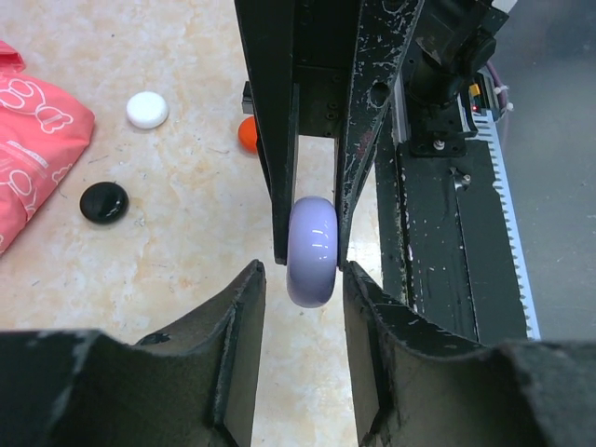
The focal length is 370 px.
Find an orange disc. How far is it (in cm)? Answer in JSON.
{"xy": [247, 130], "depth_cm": 43.0}
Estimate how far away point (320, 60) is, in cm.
15.8
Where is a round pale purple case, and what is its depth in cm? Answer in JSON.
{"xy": [313, 218], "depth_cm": 14.8}
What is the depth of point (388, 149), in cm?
45.5
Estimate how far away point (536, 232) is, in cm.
41.1
